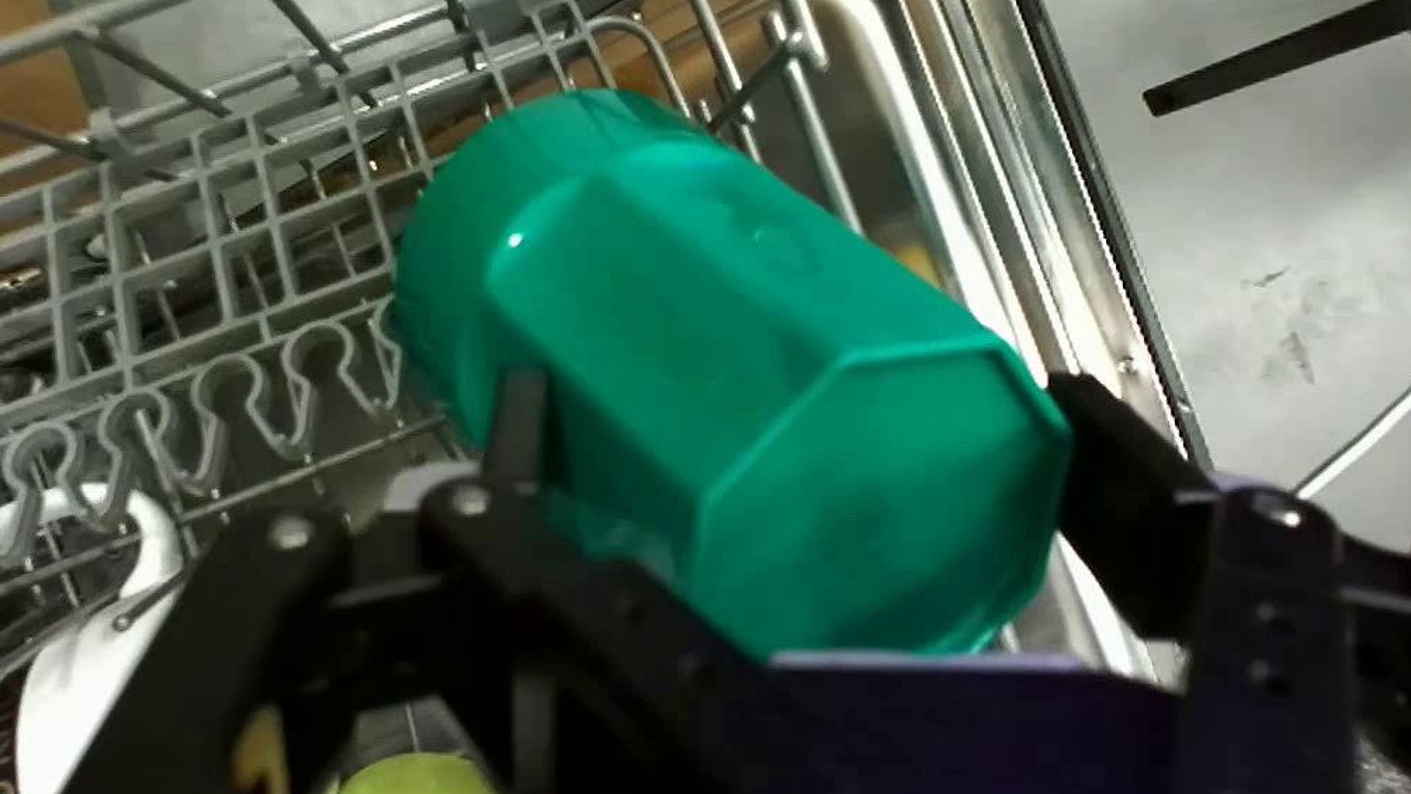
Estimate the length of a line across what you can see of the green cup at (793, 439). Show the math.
Actual span ≈ 13.1 cm
Edges: (427, 188), (1027, 601)
Apparent span = √((1027 − 427)² + (601 − 188)²) = 728 px
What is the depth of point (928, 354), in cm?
14.4
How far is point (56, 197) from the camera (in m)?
0.241
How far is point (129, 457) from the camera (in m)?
0.207
